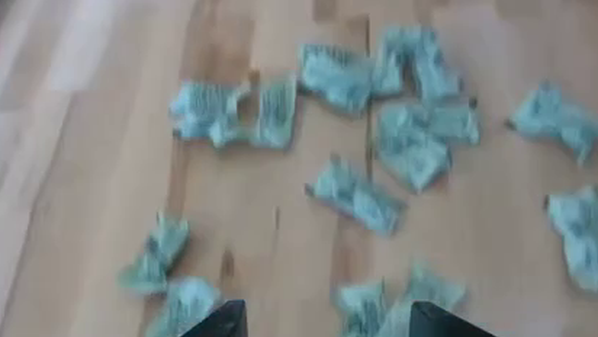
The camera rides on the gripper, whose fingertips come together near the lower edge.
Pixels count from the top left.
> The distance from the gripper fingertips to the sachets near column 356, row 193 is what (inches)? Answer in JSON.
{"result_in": 6.6}
